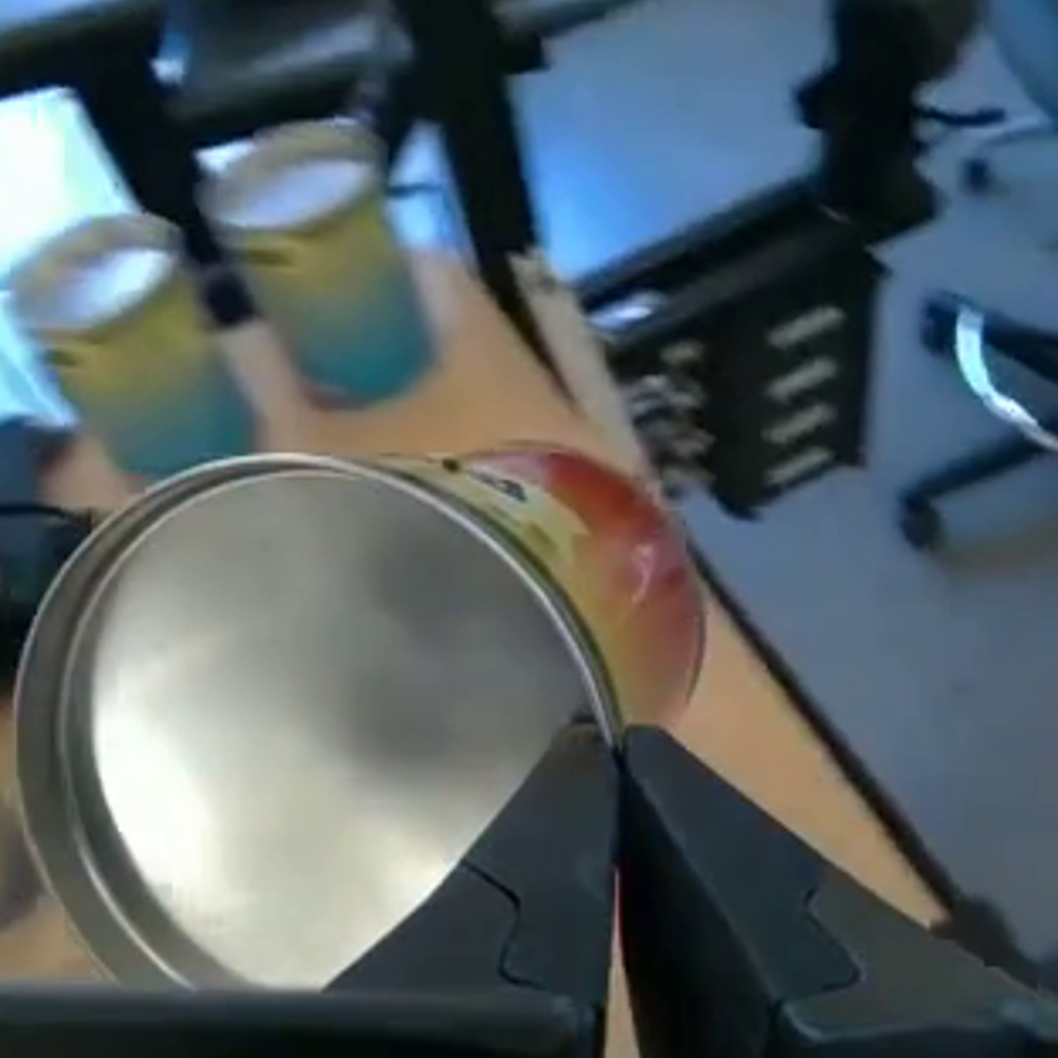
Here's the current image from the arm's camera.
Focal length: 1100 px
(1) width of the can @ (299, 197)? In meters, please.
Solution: 0.059m
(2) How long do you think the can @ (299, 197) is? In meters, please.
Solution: 0.115m
